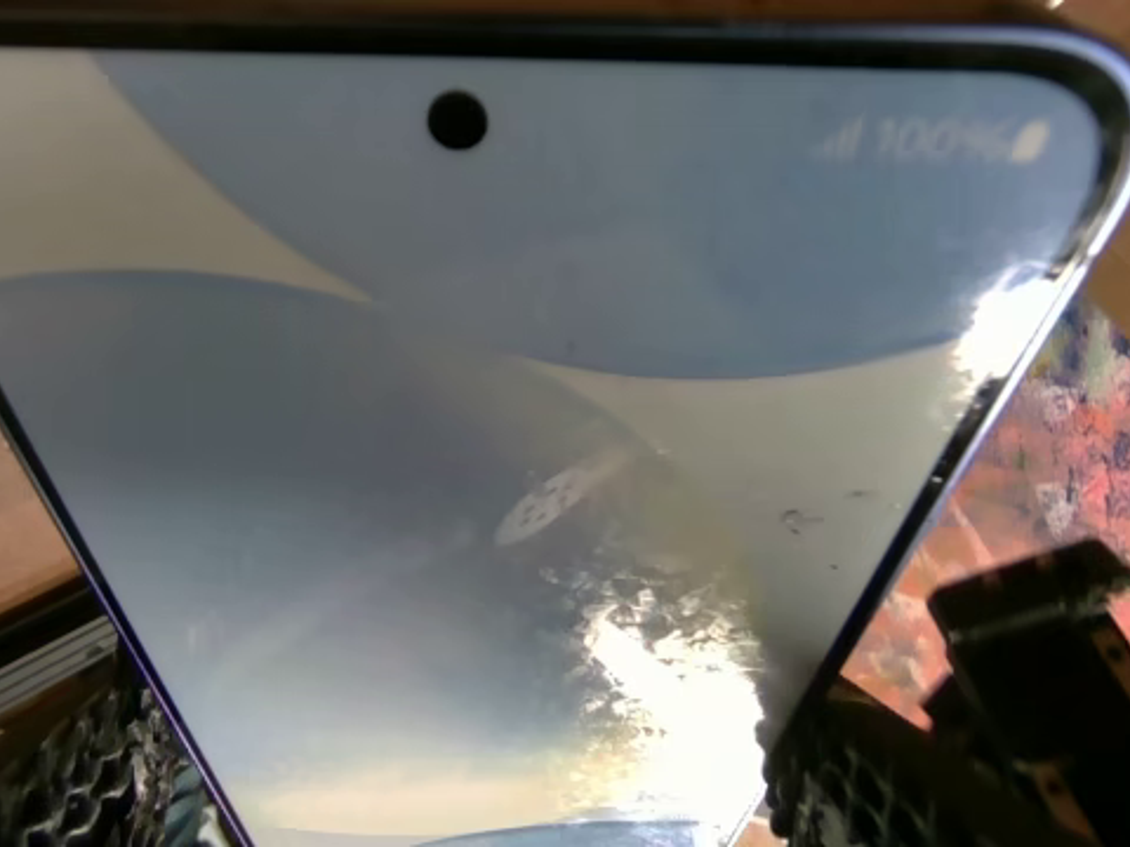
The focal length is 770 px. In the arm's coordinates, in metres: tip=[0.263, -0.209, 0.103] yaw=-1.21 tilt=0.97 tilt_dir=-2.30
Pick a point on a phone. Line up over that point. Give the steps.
Phone: pixel (497, 330)
Where the gripper would land: (478, 695)
Gap right in the picture ≈ 0.018 m
Gap up in the picture ≈ 0.045 m
Picture right, in the arm's axes = (cos(yaw), sin(yaw)) = (cos(-1.21), sin(-1.21)) = (0.353, -0.936)
Picture up, in the arm's axes = (-sin(yaw), cos(yaw)) = (0.936, 0.353)
Move = gap right × picture right + gap up × picture up = 0.018 × (0.353, -0.936) + 0.045 × (0.936, 0.353) = (0.048, -0.001) m
Goal = tip + move = (0.263, -0.209) + (0.048, -0.001) = (0.311, -0.210) m
Distance to move = √(0.048² + (-0.001)²) = 0.048 m
Already lined up (within 0.02 m)? 0.048 ≥ 0.02, so no
